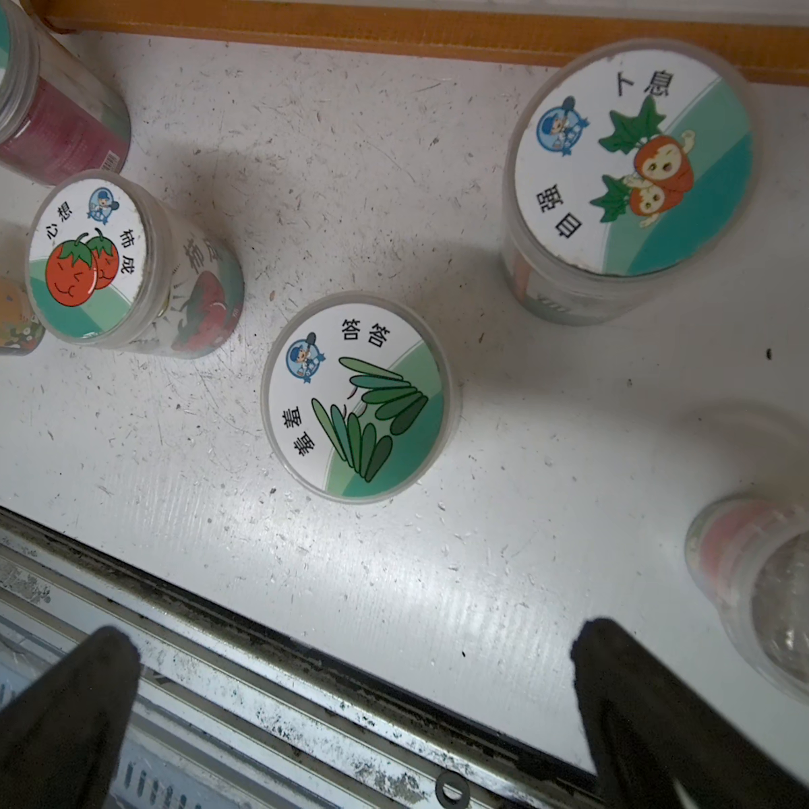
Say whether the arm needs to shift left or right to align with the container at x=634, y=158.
right
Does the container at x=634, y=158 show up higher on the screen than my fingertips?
yes
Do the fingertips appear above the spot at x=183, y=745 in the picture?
yes
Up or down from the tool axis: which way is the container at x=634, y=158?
up
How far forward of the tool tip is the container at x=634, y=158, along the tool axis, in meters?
about 0.117 m
